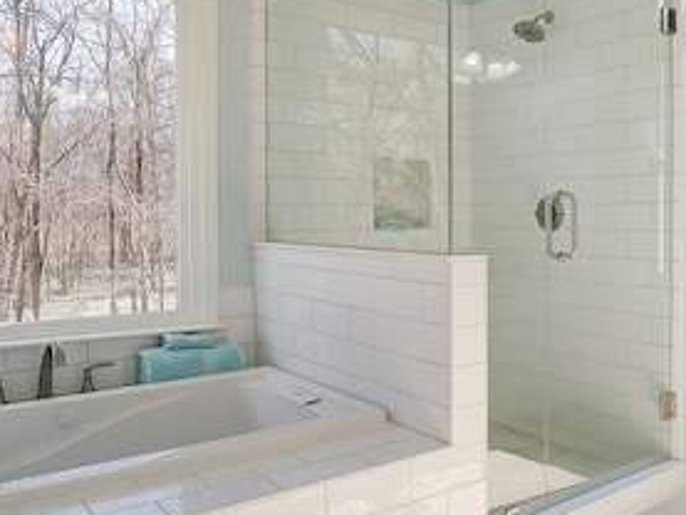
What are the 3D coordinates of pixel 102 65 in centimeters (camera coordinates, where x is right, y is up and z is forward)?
(-91, 77, 281)

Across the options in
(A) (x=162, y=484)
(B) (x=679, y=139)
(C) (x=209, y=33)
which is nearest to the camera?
(A) (x=162, y=484)

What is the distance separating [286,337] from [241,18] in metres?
1.39

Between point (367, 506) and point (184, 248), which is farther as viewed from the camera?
point (184, 248)

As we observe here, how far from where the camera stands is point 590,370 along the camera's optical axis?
274cm

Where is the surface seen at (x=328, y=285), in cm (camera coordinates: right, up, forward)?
(-3, -10, 257)

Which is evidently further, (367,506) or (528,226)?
(528,226)

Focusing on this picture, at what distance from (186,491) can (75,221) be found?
137 cm

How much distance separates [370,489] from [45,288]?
1553 millimetres

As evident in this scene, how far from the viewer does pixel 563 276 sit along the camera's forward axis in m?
2.67

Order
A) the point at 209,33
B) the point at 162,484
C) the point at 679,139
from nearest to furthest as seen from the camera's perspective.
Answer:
the point at 162,484 → the point at 679,139 → the point at 209,33

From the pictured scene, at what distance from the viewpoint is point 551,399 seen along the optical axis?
261 cm

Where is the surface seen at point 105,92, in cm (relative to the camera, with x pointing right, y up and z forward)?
(-90, 67, 282)

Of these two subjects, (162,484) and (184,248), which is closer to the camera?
(162,484)

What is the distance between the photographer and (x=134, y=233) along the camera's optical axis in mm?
2924

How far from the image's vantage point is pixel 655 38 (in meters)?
2.50

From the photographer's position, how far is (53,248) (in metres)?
2.79

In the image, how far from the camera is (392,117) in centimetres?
266

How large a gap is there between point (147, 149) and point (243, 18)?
2.30 ft

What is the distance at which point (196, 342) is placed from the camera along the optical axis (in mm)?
2924

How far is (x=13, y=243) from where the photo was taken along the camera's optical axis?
274 cm

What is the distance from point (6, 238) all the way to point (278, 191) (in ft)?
3.33

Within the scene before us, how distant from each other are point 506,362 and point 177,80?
1.79 metres
